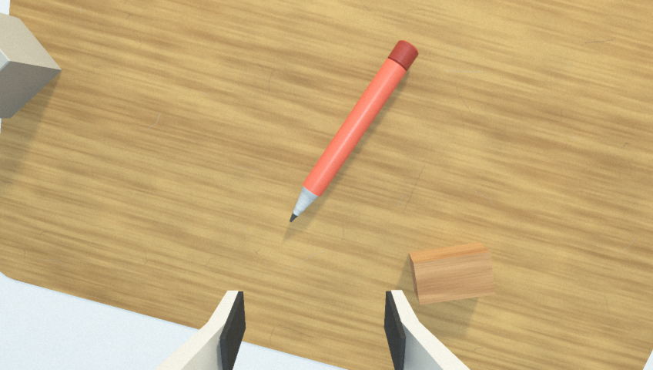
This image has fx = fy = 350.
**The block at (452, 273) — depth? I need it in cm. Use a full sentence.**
The photo places the block at (452, 273) at a depth of 20.5cm.

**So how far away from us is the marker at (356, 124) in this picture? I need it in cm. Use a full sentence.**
The marker at (356, 124) appears at a camera distance of 19.6cm.

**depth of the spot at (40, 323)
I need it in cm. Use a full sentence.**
The photo places the spot at (40, 323) at a depth of 24.8cm.

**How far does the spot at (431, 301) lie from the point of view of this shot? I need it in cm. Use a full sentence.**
Looking through the camera, the spot at (431, 301) is about 20.9cm away.

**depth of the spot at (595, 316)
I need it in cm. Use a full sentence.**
Along the camera's viewing axis, the spot at (595, 316) is 22.2cm out.

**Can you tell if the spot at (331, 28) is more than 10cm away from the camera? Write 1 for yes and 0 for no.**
1

